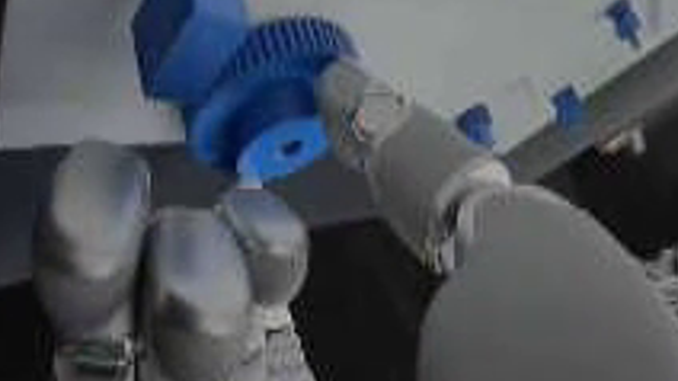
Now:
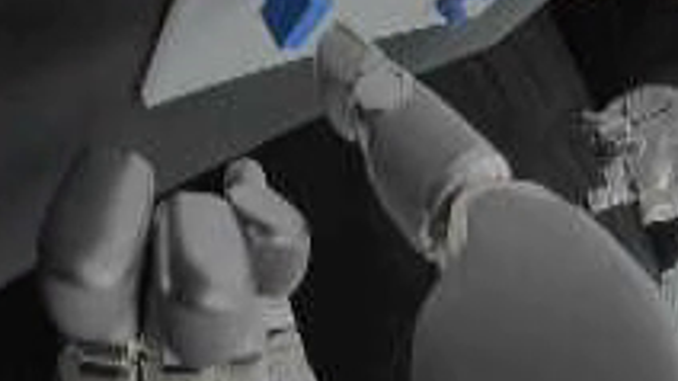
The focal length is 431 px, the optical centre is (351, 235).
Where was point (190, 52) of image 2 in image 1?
[59, 78]
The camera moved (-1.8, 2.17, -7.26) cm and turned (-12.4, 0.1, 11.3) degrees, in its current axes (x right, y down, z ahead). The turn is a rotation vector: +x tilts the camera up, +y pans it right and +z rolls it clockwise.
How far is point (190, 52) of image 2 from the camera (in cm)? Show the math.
Same point in image 1: (59, 78)
Lens distortion: too large to triangulate
Estimated depth ≈ 15.8 cm
